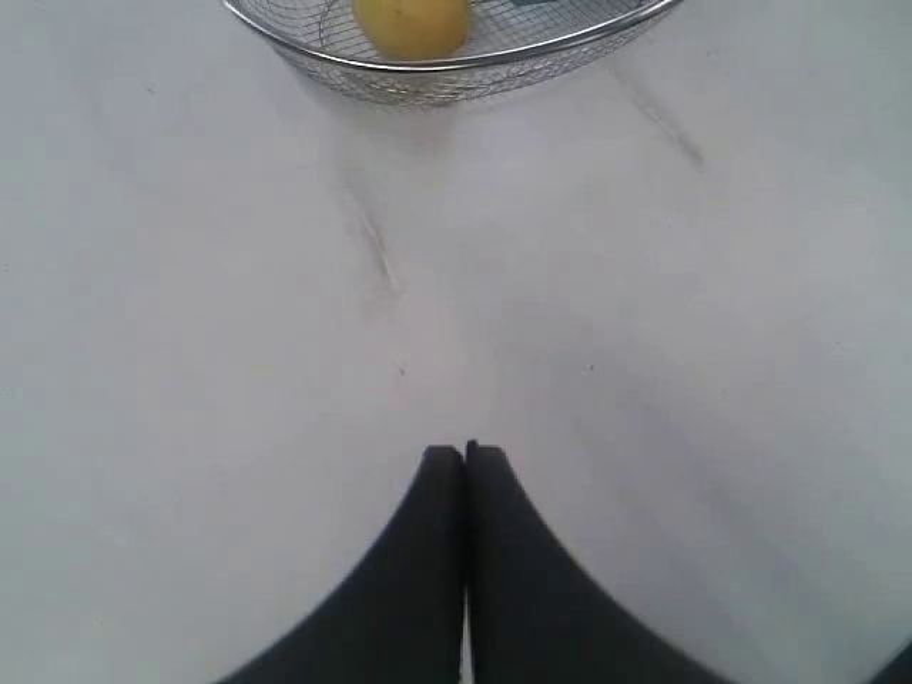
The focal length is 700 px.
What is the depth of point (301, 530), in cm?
26.2
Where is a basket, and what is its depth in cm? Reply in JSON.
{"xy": [337, 60], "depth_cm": 31.2}
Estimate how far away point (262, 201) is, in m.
0.346
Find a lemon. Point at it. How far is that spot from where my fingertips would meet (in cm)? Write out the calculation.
Where the fingertips would meet: at (463, 497), depth ~ 12.0 cm
Lemon: at (409, 29), depth ~ 35.2 cm
Ahead = object depth - fingertip depth = 35.2 - 12.0 = 23.2 cm
Right of the fingertips ~ -2.4 cm
Down from the fingertips ~ -17.2 cm
Distance = sqrt(ahead**2 + right**2 + down**2) = sqrt(23.2**2 + (-2.4)**2 + (-17.2)**2) = 29.0 cm
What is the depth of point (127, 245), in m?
0.326
